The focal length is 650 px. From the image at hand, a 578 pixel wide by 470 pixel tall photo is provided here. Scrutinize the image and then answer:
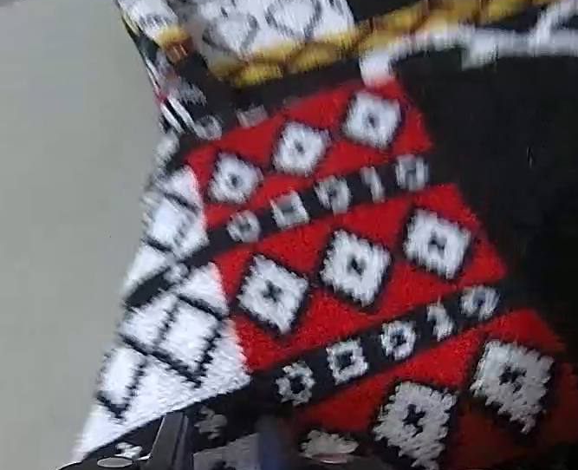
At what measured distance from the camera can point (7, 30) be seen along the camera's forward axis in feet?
1.507

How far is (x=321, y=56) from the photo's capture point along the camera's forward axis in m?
0.329

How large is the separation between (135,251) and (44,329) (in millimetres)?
51

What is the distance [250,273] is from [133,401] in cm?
5.2

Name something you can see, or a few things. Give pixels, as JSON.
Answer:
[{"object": "sweater", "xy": [524, 206]}]

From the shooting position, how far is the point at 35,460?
0.216 metres

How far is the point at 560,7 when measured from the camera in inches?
12.23

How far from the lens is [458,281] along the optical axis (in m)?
0.179

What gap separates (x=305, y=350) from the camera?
0.175m

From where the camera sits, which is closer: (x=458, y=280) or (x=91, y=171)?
(x=458, y=280)

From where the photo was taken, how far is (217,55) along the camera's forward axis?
348 mm

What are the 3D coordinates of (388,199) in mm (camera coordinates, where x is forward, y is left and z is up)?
(197, -30, 11)

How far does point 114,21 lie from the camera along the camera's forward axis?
41.5 cm

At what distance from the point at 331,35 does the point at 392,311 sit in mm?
206

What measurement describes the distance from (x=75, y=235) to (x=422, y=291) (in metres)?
0.173

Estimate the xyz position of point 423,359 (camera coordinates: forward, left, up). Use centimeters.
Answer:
(16.9, -3.6, -3.3)

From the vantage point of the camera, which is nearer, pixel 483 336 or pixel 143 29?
pixel 483 336

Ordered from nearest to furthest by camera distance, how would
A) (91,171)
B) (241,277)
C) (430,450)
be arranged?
1. (430,450)
2. (241,277)
3. (91,171)
